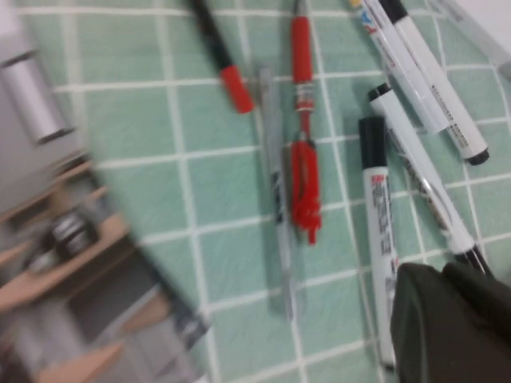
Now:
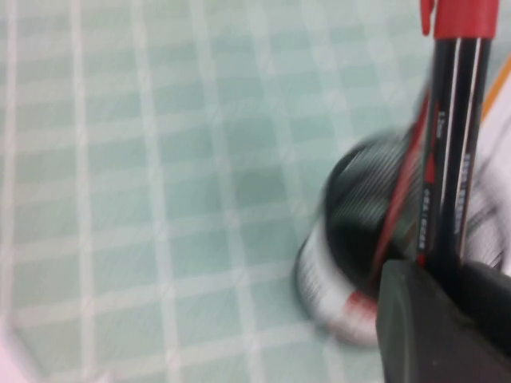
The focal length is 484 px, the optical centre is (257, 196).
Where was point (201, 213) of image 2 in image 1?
out of view
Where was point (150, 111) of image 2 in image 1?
out of view
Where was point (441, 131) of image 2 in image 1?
moved
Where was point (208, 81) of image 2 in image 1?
out of view
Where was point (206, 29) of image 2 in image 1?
out of view
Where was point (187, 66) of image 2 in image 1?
out of view
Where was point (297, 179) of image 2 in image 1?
out of view
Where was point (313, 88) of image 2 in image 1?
out of view
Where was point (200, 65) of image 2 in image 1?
out of view
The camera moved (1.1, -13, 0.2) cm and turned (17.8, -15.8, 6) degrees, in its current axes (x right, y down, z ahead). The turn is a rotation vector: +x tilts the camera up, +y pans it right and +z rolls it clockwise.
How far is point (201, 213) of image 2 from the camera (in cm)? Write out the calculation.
In image 1: out of view, so can't triangulate
Depth by eye ~ 37.6 cm
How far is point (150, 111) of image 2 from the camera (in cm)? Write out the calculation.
In image 1: out of view, so can't triangulate
Depth by eye ~ 41.6 cm
